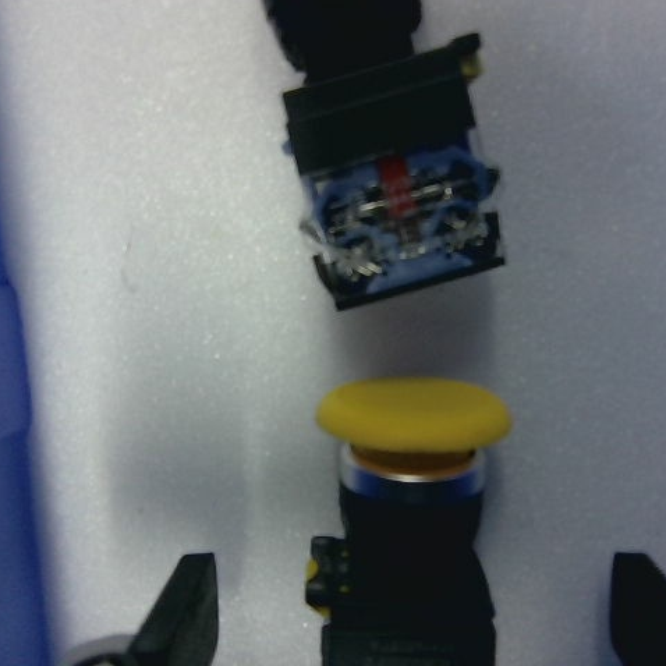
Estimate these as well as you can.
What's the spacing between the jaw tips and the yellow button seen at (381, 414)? 0.05 m
